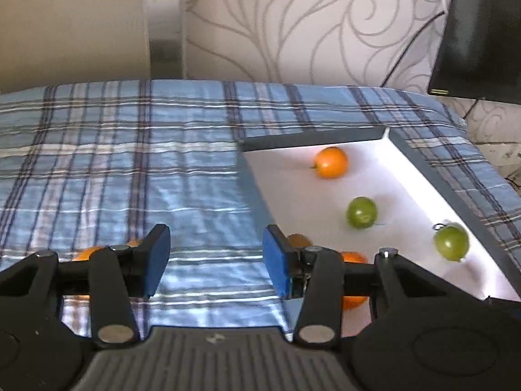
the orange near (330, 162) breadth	0.034 m
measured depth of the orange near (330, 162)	0.309 m
